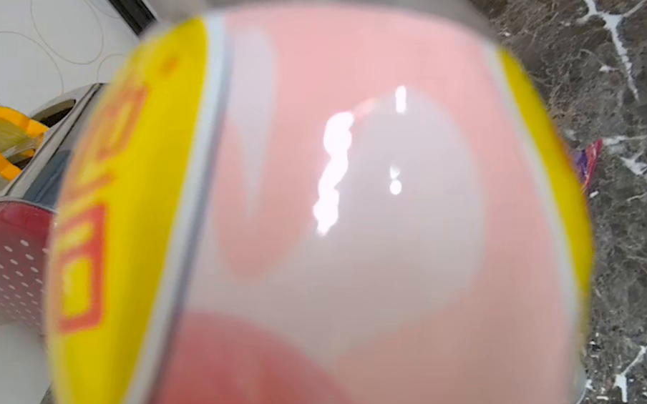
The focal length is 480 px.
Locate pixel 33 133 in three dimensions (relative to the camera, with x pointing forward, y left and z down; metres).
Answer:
(0.430, 0.254, -0.054)

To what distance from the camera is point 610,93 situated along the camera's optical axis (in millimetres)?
377

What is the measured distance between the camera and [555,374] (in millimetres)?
59

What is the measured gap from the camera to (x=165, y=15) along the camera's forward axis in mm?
810

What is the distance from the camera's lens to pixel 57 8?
2.325 ft

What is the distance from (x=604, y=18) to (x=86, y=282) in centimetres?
49.1

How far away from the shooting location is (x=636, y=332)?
25.7 cm

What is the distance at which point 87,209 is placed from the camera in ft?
0.199

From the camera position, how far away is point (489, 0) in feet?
1.830

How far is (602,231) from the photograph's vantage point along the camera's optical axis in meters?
0.307

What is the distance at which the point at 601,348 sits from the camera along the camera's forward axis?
0.855ft

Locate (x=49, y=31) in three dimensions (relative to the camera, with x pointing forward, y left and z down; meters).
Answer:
(0.694, 0.379, -0.217)

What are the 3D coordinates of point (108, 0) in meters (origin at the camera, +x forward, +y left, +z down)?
(0.780, 0.332, -0.288)
